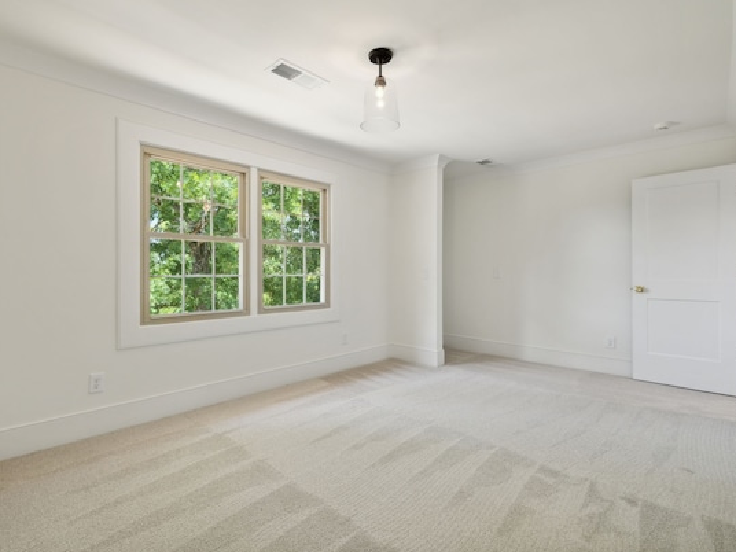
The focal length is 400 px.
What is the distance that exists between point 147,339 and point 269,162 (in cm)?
186

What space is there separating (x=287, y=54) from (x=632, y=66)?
86.4 inches

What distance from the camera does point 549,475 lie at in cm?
222

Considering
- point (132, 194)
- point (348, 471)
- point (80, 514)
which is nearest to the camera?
point (80, 514)

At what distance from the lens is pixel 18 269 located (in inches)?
89.4

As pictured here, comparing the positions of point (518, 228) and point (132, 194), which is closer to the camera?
point (132, 194)

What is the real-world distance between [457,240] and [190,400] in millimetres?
3955

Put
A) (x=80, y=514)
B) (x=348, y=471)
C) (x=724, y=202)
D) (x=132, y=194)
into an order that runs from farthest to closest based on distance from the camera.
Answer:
(x=724, y=202) → (x=132, y=194) → (x=348, y=471) → (x=80, y=514)

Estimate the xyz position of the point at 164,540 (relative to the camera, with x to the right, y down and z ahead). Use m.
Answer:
(-0.85, 1.10, 1.63)

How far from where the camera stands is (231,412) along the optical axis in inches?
120

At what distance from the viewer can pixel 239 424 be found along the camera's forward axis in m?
2.81

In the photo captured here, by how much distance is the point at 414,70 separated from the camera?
2.60 m

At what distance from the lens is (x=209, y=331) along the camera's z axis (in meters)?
3.20

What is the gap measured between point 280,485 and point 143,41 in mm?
2580

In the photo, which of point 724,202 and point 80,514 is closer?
point 80,514

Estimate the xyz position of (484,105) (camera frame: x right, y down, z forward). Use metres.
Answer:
(0.91, -1.35, 3.17)

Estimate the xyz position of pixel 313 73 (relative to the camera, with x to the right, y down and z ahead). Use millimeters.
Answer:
(-365, -1349, 2607)

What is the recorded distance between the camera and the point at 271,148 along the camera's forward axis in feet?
12.1

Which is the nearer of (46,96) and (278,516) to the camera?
(278,516)

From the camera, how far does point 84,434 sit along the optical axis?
2.53 m

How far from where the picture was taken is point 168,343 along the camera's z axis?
296 centimetres

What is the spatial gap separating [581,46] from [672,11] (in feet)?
1.37

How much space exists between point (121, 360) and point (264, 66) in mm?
2229
